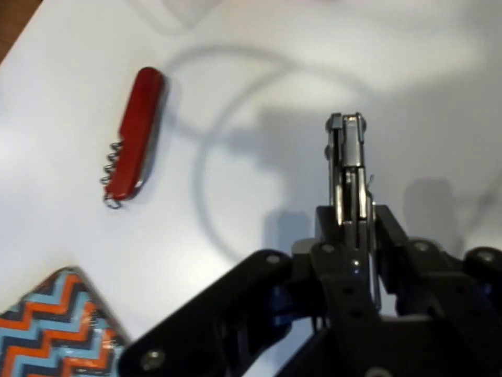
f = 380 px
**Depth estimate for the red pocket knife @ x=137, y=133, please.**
approximately 25.4 centimetres

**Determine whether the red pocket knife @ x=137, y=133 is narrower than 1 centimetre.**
no

